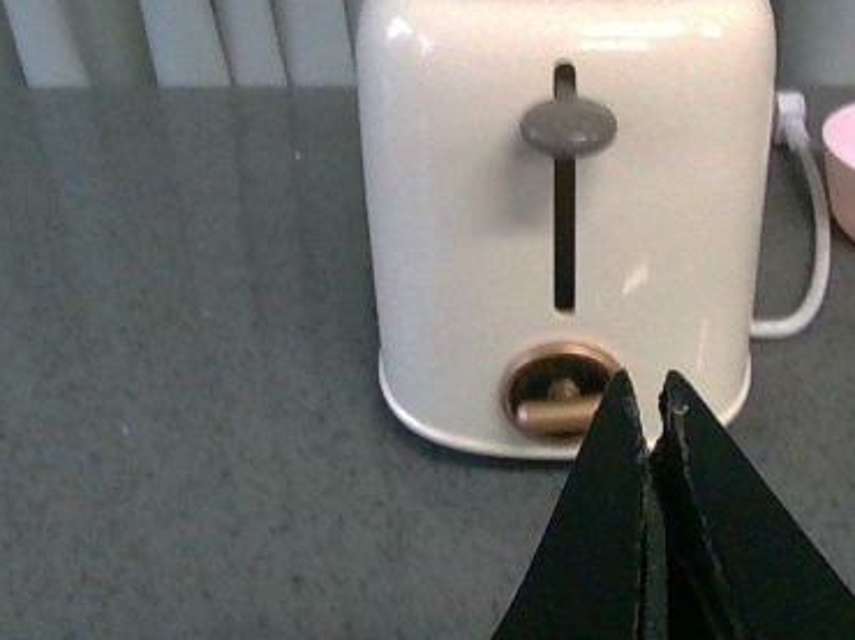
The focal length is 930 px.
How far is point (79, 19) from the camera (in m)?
0.634
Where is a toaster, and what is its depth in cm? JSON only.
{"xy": [569, 107], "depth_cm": 23.0}
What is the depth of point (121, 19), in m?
0.641
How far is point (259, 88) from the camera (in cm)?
62.5
